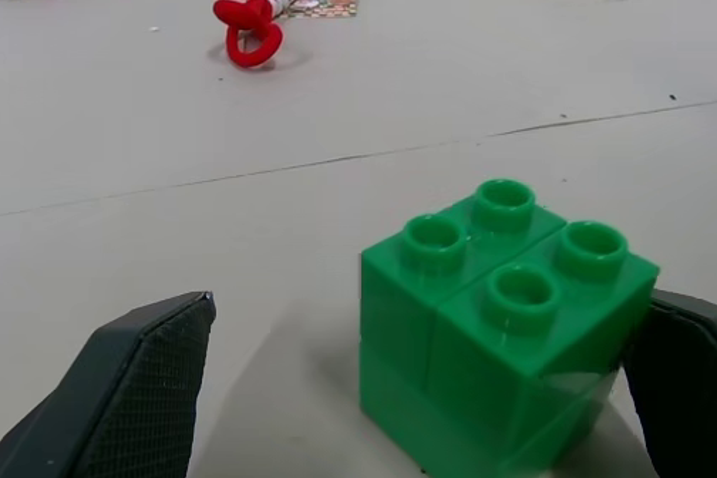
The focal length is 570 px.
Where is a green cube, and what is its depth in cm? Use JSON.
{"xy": [504, 339], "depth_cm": 6.9}
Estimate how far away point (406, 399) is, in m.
0.086
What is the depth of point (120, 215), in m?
0.153
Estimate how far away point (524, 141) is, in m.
0.188
